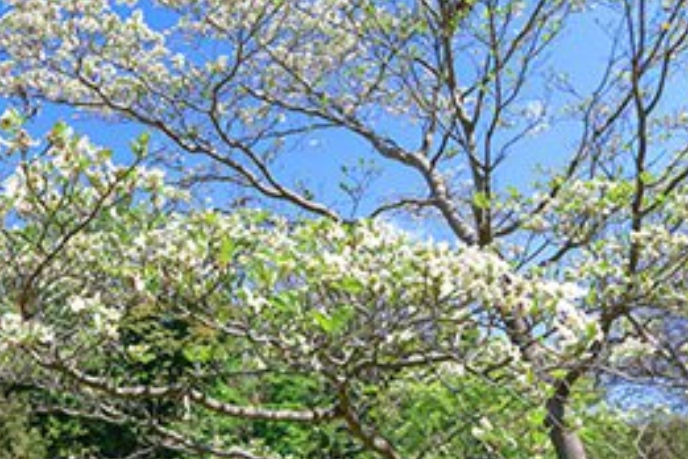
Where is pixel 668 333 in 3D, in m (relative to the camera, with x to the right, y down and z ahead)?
(3.34, 1.04, 7.91)

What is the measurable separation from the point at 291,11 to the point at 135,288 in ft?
14.8

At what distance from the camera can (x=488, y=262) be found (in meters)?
4.13

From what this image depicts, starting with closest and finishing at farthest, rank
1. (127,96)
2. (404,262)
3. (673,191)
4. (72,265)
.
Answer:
1. (404,262)
2. (72,265)
3. (673,191)
4. (127,96)

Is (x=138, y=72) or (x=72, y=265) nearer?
(x=72, y=265)

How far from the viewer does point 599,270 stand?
17.9 feet

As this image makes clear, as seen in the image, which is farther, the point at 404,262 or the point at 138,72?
the point at 138,72

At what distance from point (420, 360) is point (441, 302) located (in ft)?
1.17

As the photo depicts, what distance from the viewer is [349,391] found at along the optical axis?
16.4 feet

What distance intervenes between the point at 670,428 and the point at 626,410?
2927mm

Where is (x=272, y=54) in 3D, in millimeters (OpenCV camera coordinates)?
(-853, -2064, 8030)

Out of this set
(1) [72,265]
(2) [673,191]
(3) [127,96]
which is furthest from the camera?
(3) [127,96]

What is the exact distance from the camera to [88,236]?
5.14 metres

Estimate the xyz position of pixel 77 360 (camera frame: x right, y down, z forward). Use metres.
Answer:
(-1.90, 0.91, 4.97)

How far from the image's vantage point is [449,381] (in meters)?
6.11

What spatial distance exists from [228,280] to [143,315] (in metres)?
1.05

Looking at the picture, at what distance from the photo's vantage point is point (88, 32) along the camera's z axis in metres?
7.53

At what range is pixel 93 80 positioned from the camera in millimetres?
7686

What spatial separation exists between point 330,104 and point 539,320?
4802mm

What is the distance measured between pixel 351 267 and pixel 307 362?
0.82 meters

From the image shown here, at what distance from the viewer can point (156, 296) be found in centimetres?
450

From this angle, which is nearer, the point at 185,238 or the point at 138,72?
the point at 185,238

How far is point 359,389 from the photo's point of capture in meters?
4.82
